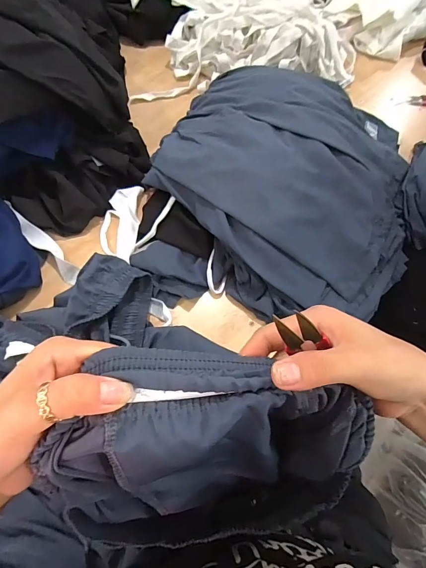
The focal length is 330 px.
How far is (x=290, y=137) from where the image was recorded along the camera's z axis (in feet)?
1.677

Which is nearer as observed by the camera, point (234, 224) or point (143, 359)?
point (143, 359)

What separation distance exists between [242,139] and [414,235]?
0.341 meters

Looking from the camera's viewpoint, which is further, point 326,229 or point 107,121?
point 107,121

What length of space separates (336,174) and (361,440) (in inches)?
15.73

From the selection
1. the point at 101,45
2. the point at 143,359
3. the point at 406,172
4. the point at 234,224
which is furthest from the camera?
the point at 101,45

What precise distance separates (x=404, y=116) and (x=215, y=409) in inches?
32.75

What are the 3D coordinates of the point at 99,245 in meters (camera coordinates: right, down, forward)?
(-0.192, -0.066, 0.557)

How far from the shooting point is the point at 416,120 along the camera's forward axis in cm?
72.9

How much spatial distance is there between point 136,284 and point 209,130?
0.882 feet

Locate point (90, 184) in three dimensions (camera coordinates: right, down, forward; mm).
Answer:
(-211, -171, 564)

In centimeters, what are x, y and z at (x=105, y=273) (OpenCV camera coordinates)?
(-16.2, -1.6, 49.4)

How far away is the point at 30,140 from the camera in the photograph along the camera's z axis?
52.2 centimetres

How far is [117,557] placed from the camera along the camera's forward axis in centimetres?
35.6

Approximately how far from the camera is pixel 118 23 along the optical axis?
29.63 inches

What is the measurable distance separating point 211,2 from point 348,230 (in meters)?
0.656

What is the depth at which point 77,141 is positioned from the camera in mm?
556

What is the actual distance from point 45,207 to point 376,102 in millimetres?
737

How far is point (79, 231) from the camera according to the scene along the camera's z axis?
1.843 ft

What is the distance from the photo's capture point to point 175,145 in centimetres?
53.0

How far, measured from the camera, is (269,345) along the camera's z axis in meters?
0.219

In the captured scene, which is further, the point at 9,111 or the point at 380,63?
the point at 380,63

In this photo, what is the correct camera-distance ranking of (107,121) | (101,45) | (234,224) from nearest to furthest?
1. (234,224)
2. (107,121)
3. (101,45)
